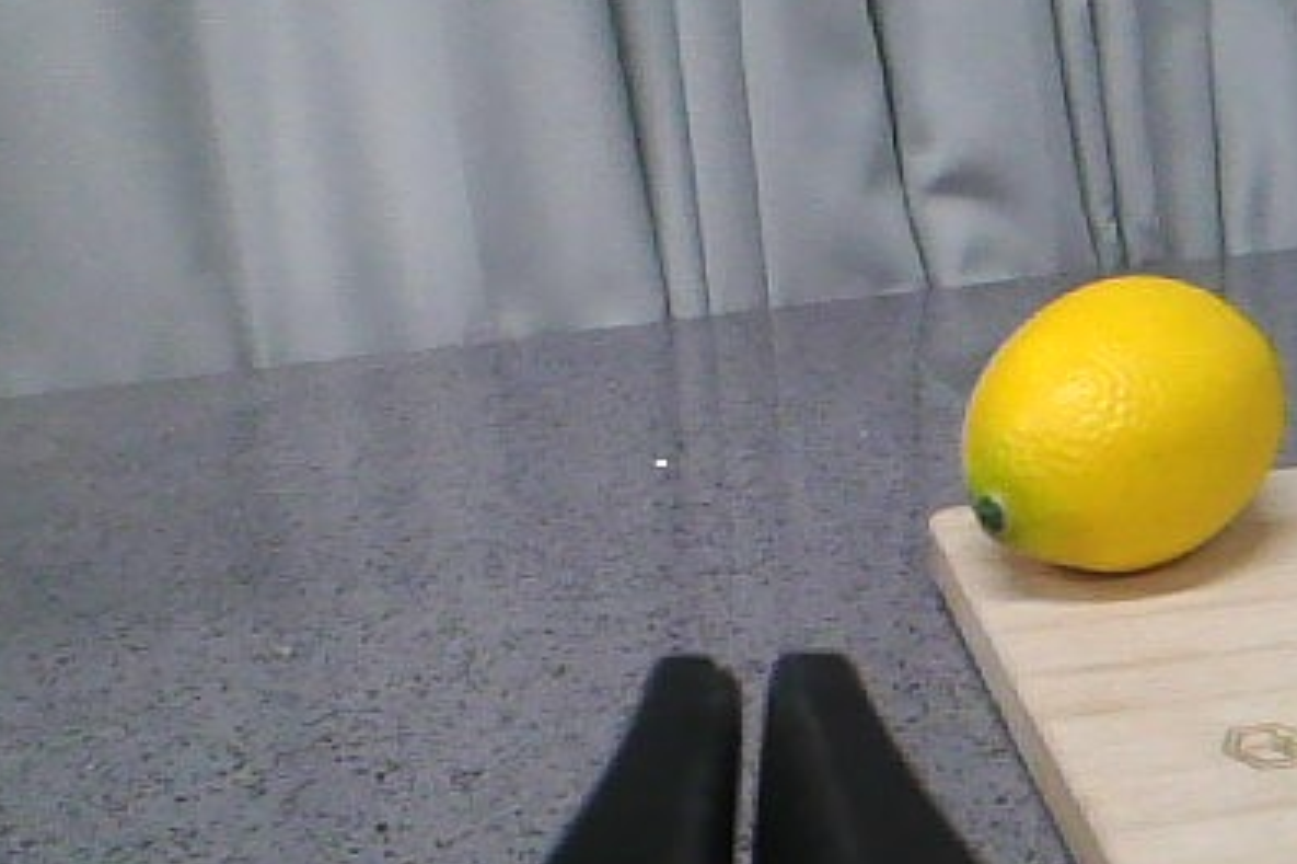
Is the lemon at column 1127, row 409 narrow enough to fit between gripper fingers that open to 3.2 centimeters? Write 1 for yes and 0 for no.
0
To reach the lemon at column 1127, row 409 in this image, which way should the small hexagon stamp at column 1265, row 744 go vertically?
up
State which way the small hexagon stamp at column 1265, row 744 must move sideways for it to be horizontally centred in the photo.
left
